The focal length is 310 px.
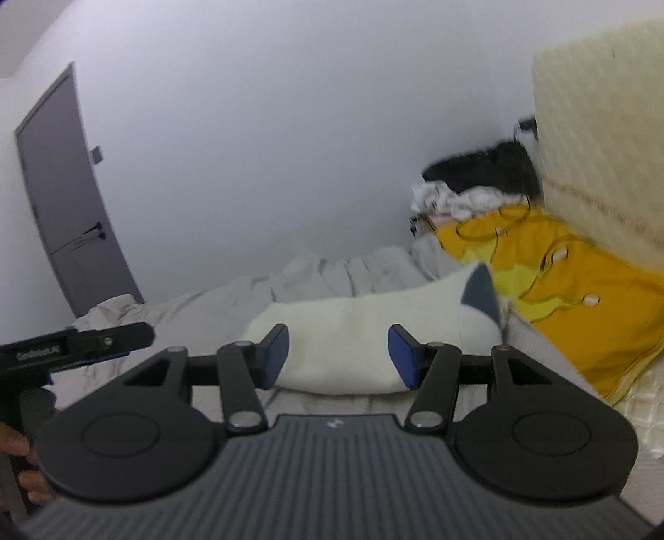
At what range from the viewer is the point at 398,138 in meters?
1.12

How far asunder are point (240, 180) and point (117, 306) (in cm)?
72.0

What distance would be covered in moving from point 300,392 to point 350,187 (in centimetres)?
93.2

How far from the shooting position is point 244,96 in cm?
106.9

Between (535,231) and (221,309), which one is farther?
(221,309)

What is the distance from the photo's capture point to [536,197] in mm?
804

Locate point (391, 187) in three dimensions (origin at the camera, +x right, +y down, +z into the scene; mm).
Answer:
(223, -270, 1208)

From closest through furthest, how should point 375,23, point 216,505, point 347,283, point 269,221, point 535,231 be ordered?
point 216,505 → point 535,231 → point 347,283 → point 375,23 → point 269,221

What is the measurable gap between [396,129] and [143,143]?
112.9 cm

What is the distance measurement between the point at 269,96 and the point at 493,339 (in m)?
1.13

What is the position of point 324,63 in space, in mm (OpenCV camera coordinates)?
(-46, -727, 1007)

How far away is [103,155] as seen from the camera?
3.846 ft

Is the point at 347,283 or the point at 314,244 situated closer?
the point at 347,283

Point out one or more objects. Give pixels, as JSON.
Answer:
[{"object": "white garment", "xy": [361, 332]}]

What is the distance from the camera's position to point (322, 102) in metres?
1.08

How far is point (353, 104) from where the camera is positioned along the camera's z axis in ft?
3.53

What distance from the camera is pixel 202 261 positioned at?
1.38 metres

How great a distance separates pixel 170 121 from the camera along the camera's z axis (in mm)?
1111
